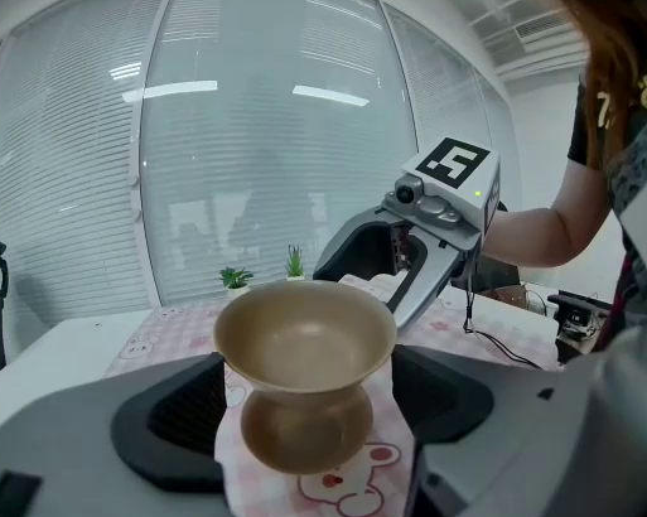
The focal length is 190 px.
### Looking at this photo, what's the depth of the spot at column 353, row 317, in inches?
5.0

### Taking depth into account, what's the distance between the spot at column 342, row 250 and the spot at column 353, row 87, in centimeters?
80.9

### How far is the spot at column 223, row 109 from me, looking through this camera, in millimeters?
445

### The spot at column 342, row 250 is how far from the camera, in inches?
7.4

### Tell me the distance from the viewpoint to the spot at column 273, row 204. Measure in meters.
0.573

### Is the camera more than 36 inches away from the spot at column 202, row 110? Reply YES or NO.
NO

